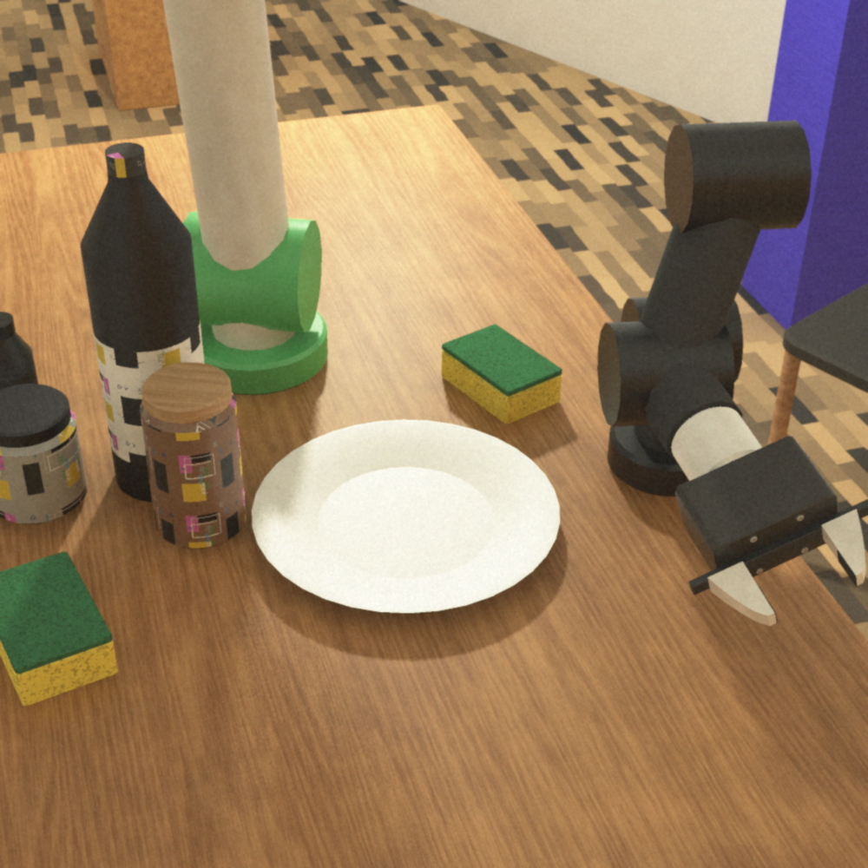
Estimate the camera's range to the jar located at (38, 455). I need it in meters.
1.2

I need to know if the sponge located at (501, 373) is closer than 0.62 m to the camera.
nope

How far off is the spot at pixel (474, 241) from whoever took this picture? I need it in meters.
1.6

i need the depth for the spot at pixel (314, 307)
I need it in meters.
1.4

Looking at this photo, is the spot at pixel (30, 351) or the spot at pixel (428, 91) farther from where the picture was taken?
spot at pixel (428, 91)

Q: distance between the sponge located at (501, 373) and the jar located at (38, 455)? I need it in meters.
0.4

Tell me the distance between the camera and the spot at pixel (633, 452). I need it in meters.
1.2

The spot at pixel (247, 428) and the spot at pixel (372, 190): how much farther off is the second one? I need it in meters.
0.4

